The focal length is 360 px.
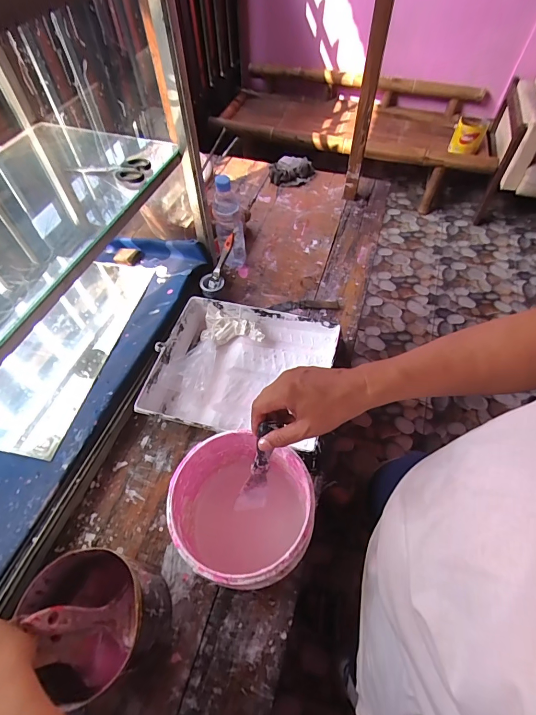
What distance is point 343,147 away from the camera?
2169mm

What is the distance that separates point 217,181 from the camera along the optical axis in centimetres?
78.3

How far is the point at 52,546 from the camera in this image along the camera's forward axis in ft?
1.951

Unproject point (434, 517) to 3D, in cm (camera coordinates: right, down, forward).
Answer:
(14.9, 14.3, 32.3)

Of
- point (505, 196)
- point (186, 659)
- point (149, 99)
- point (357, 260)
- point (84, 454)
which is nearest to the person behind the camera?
point (186, 659)

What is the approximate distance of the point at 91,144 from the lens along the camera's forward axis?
762mm

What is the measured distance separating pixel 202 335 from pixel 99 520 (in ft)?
1.351

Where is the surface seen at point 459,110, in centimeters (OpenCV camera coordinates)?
(117.8, -152.1, 222.2)

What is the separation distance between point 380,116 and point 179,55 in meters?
2.235

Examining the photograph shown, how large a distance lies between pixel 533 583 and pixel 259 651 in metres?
0.450

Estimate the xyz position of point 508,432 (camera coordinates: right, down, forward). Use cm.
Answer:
(20.5, 6.4, 30.7)

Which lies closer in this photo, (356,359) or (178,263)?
(178,263)

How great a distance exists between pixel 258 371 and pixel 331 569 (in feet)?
2.795

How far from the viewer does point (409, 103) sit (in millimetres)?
2305

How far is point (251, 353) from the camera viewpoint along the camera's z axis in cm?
77.8

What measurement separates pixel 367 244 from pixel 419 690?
941 mm

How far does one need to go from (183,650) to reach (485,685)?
45.7cm

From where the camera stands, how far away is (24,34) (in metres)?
0.630

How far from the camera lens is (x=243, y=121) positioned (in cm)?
229.0

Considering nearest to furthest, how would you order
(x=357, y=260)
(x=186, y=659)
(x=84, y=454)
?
(x=186, y=659), (x=84, y=454), (x=357, y=260)

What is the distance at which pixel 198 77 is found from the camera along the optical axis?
2.152 m

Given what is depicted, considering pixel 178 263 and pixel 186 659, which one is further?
pixel 178 263

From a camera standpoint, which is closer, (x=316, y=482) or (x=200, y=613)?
(x=200, y=613)
